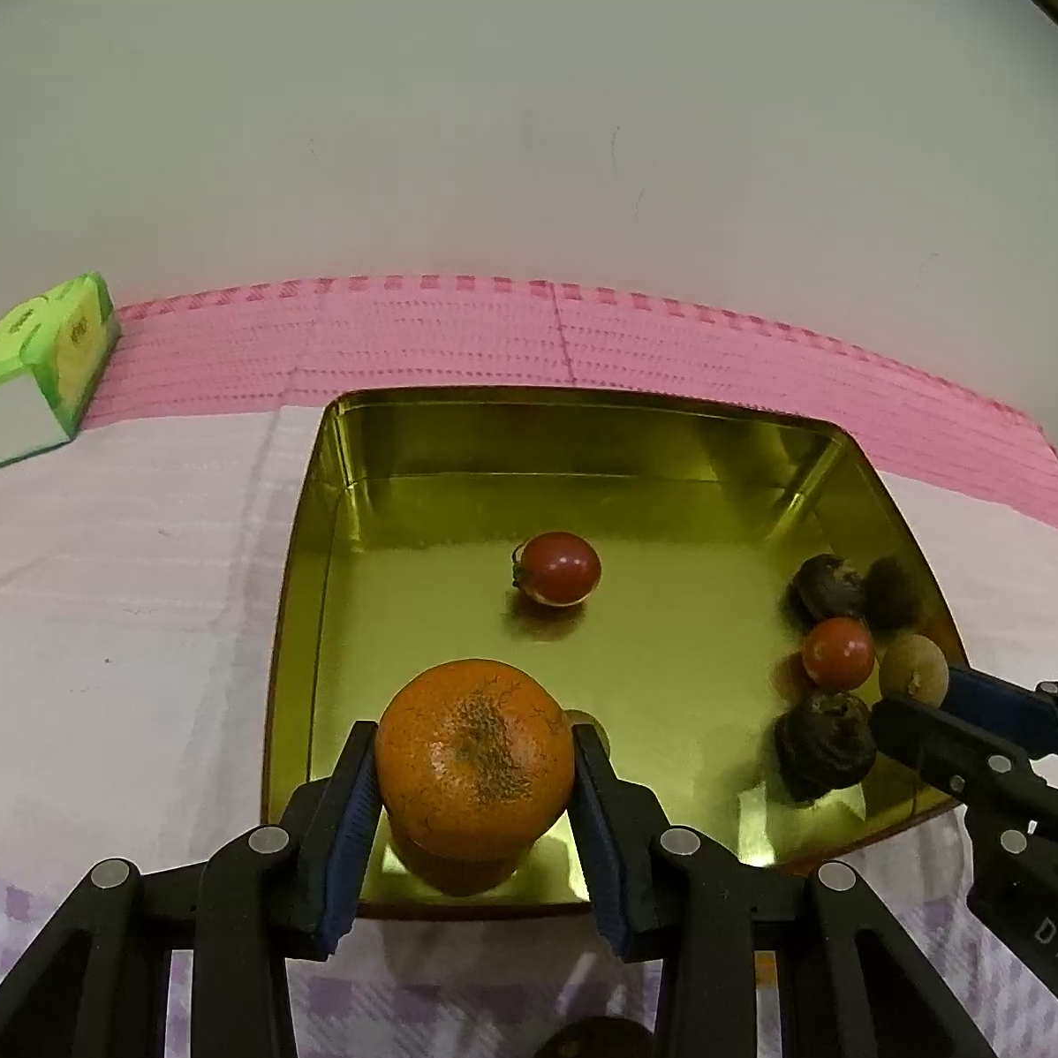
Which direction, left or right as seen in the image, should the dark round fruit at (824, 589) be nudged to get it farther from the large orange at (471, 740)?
right
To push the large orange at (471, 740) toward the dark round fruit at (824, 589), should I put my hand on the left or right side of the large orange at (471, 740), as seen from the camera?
left
